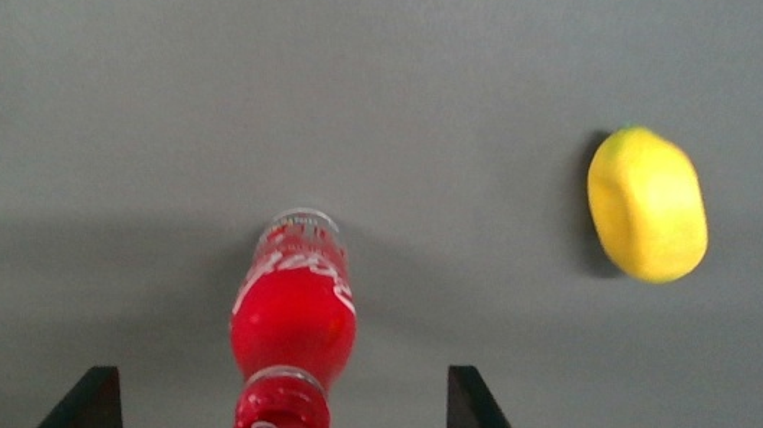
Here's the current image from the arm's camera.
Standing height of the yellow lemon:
50 millimeters
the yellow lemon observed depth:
276 millimeters
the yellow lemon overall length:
81 millimeters
